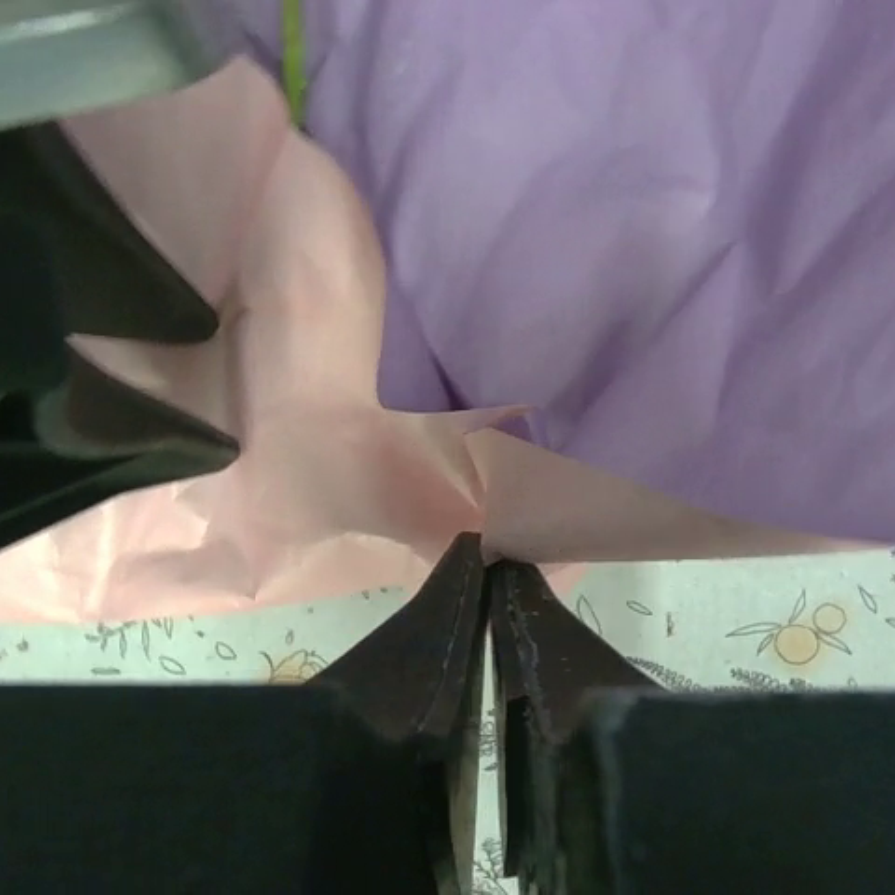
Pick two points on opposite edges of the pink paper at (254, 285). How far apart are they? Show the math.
True size ~ 14.4 cm
Edges: (236, 62), (280, 601)
Apparent size = sqrt((280 - 236)**2 + (601 - 62)**2) = 541 px
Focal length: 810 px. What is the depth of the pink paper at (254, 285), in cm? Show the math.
Distance from the camera = focal length * true size / apparent size = 810 * 14.4 / 541 = 21.6 cm
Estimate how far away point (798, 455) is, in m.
0.21
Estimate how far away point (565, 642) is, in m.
0.09
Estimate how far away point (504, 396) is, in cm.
21.5
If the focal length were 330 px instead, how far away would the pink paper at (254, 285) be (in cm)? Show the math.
Distance from the camera = focal length * true size / apparent size = 330 * 14.4 / 541 = 8.8 cm
